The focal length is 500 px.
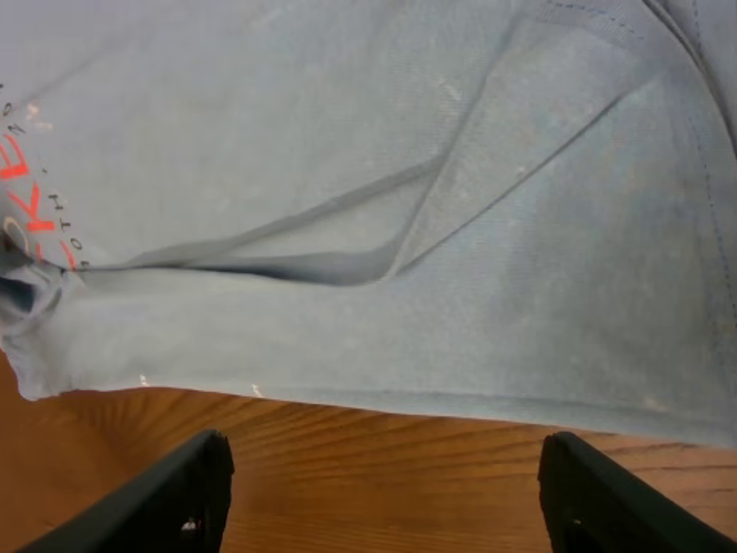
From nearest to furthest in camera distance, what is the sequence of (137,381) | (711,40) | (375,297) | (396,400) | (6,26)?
(711,40) < (375,297) < (396,400) < (6,26) < (137,381)

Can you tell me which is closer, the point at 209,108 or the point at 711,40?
the point at 711,40

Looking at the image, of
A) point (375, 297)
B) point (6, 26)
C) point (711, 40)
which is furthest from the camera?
point (6, 26)

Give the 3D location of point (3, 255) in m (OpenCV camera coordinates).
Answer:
(-0.340, -0.019, 0.472)

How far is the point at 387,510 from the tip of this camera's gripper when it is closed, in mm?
236

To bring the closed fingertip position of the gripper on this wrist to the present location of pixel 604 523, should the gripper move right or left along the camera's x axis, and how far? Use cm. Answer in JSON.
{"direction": "right", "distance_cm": 3.0}

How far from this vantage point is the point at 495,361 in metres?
0.21

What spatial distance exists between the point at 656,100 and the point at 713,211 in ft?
0.12

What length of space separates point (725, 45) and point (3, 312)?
1.978ft

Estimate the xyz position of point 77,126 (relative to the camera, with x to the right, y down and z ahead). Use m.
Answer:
(-0.186, -0.096, 0.323)

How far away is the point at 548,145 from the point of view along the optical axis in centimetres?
16.6

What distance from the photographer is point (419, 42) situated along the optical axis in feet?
0.58

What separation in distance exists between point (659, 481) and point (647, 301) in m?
0.08

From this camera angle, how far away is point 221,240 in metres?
0.29

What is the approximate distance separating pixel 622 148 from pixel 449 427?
154 mm

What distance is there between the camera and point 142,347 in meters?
0.40

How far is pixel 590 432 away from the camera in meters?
0.20

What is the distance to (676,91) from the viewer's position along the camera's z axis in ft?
0.46

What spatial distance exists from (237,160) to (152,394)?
263 mm

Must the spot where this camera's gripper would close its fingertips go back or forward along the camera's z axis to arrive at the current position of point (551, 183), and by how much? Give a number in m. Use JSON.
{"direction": "forward", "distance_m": 0.075}

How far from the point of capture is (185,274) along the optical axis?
12.59 inches

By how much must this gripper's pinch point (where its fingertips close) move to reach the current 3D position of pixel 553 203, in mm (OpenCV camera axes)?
(62, -60, 78)

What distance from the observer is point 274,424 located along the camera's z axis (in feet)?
1.11

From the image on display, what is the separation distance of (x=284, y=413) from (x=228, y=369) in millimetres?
51

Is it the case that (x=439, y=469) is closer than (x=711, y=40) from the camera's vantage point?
No

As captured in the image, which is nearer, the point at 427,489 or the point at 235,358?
the point at 427,489

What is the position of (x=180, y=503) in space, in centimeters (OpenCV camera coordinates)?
(-2.8, 3.3, 7.4)
